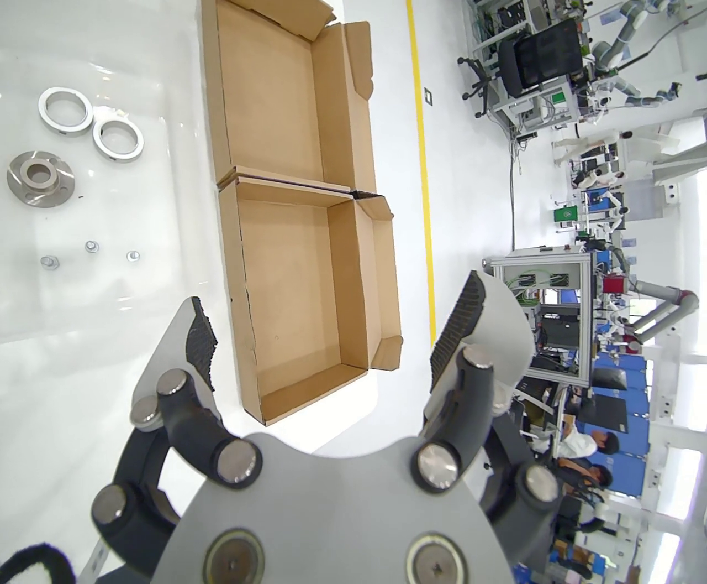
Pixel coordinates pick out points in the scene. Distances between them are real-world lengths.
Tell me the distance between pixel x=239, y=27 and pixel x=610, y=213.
Estimated: 268.9 in.
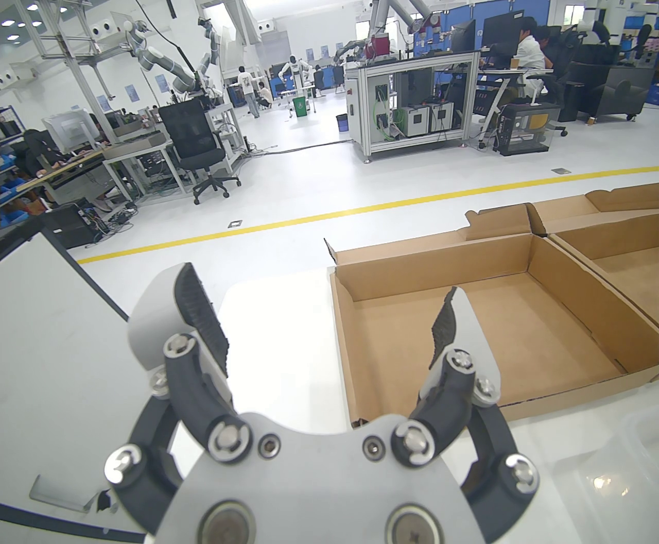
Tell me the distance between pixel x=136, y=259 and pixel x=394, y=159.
Estimated: 111.9 in.
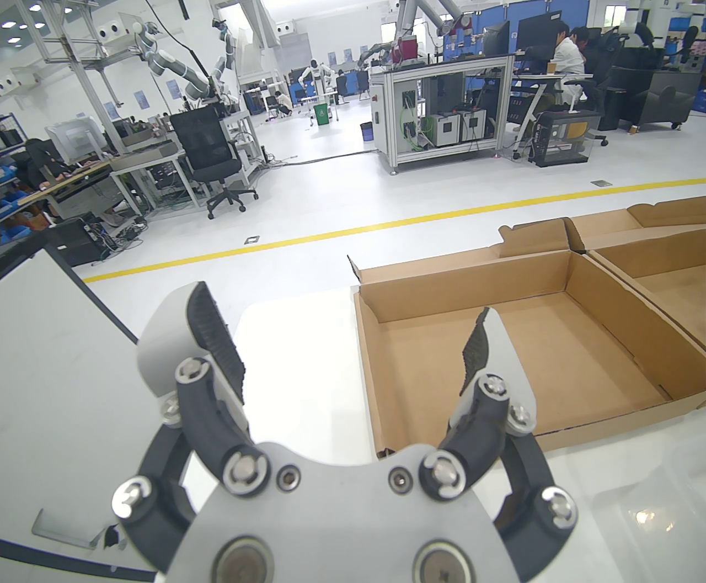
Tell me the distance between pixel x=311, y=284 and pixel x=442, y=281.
Estimated: 53.3 in.
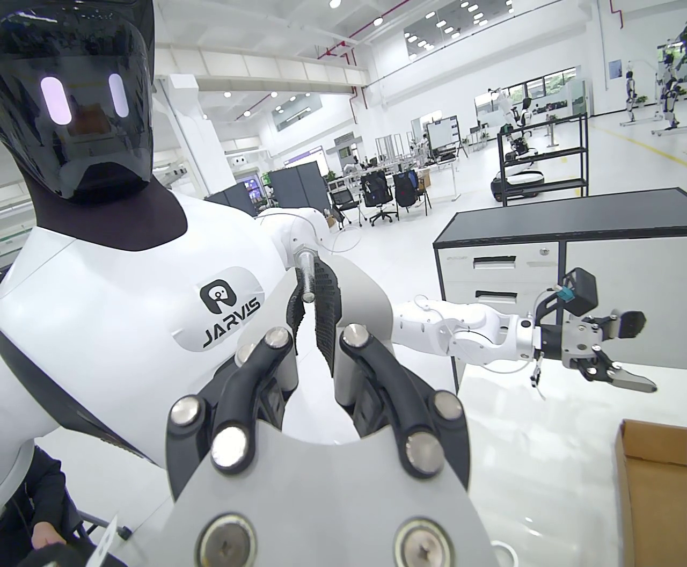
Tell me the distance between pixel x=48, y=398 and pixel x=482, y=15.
Estimated: 310.7 in.
